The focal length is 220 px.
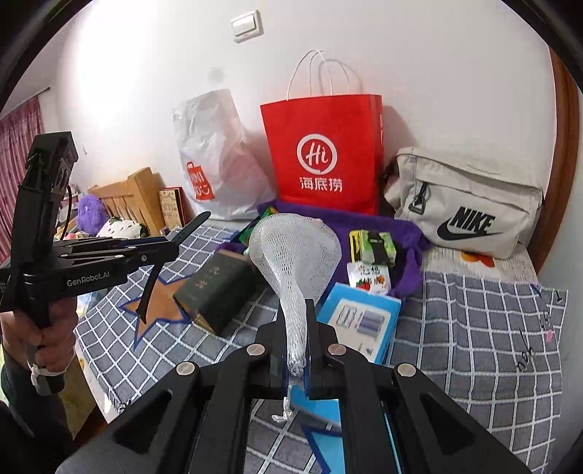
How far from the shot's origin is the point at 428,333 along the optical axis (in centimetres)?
25.3

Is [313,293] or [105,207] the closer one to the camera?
[313,293]

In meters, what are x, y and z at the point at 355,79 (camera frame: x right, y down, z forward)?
(0.130, -0.375, 0.382)

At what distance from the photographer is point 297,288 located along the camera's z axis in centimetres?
11.5

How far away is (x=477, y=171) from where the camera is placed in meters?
0.293

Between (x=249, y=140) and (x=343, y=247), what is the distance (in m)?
0.420

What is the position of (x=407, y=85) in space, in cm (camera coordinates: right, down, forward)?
(23.7, -34.8, 34.2)

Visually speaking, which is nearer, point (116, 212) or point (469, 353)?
point (469, 353)

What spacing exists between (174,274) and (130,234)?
3.088ft

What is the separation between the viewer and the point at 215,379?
62 millimetres

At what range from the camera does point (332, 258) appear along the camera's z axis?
143 millimetres

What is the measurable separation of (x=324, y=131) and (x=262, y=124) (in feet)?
0.816

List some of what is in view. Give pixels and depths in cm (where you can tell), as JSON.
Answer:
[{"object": "white mesh pouch", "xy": [297, 248]}, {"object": "strap", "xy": [419, 199], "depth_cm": 37.3}]

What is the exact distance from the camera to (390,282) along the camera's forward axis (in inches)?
12.70

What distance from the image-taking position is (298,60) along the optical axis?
39.5 cm

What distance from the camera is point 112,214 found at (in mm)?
1333

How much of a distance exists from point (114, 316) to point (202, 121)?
451mm
